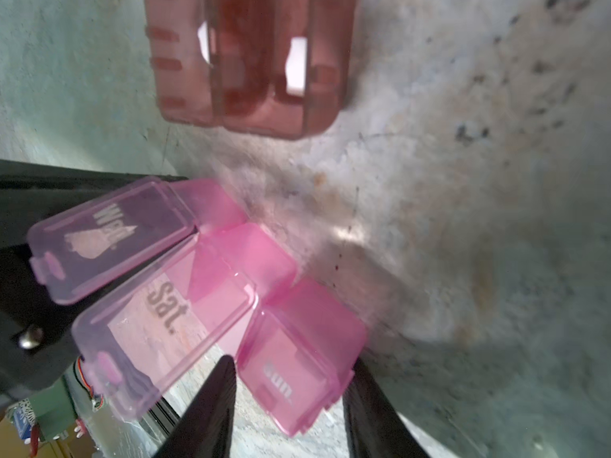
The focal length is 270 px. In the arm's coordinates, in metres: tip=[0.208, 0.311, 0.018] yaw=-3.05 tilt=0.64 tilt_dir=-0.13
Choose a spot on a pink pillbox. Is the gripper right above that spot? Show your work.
Pink pillbox: at (237, 270)
Going straight down, the gripper lands at: (283, 369)
Gap right in the image: about -0.017 m
Gap up in the image: about 0.034 m
Image right, in the arm's axes = (cos(yaw), sin(yaw)) = (cos(-3.05), sin(-3.05)) = (-0.996, -0.091)
Image up, in the arm's axes = (-sin(yaw), cos(yaw)) = (0.091, -0.996)
Move = gap right * image right + gap up * image up = -0.017 * (-0.996, -0.091) + 0.034 * (0.091, -0.996) = (0.020, -0.032) m
Target = tip + move = (0.208, 0.311) + (0.020, -0.032) = (0.228, 0.279) m
Distance to move = sqrt(0.020^2 + (-0.032)^2) = 0.038 m
Lined up (within 0.02 m)? 0.038 >= 0.02, so no
